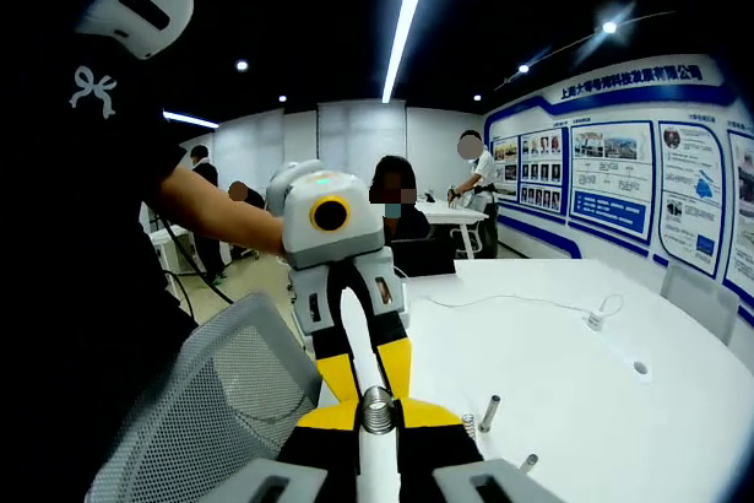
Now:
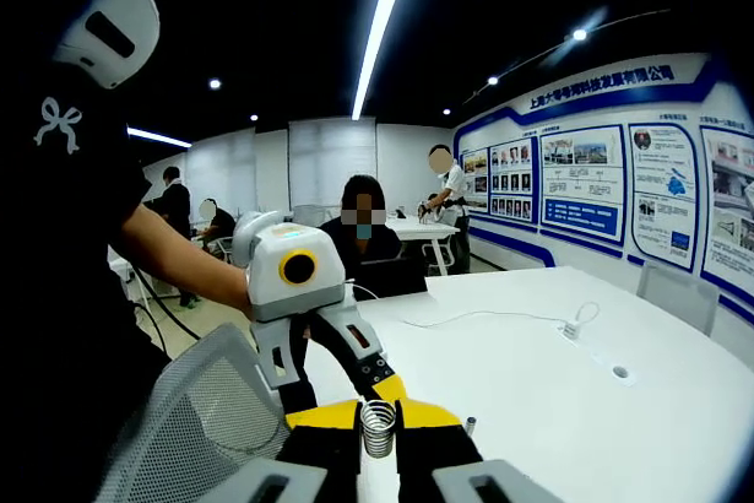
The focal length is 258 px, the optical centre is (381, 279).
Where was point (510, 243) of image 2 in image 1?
[538, 233]
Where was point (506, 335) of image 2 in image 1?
[531, 321]
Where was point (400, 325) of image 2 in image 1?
[427, 304]
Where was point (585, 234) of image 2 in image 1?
[612, 230]
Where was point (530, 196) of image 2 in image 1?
[559, 187]
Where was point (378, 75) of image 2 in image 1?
[407, 60]
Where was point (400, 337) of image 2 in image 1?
[425, 316]
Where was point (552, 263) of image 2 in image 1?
[578, 255]
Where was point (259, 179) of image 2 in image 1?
[287, 160]
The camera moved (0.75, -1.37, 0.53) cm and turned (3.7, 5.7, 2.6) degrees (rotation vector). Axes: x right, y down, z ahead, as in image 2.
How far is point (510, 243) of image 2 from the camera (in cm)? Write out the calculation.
Same point in image 1: (538, 233)
Lens distortion: too large to triangulate
Depth: about 326.7 cm
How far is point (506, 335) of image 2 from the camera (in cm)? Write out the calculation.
Same point in image 1: (531, 321)
Lens distortion: too large to triangulate
Depth: about 52.6 cm
